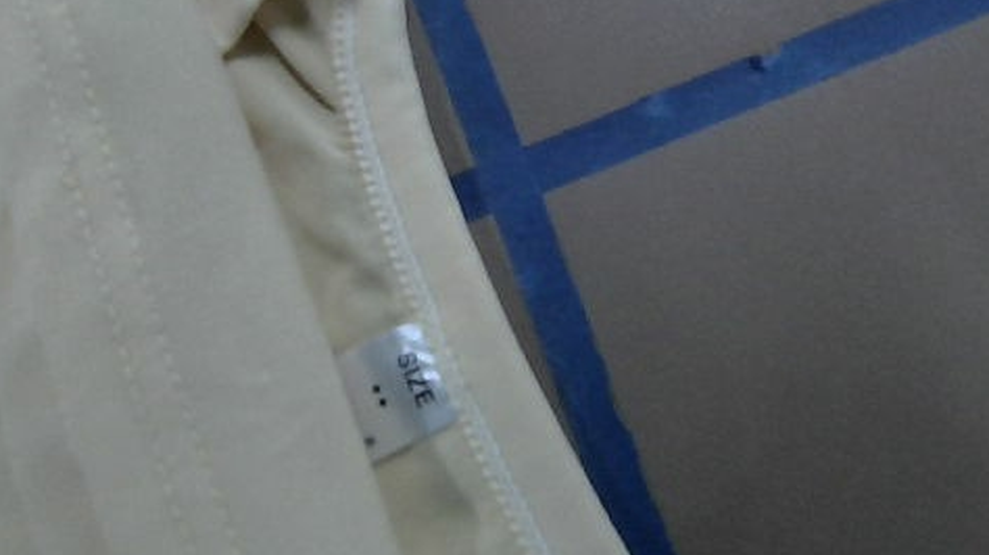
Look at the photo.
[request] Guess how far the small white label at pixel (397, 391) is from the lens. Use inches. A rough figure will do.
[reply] 7
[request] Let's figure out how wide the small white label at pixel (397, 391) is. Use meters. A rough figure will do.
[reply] 0.02
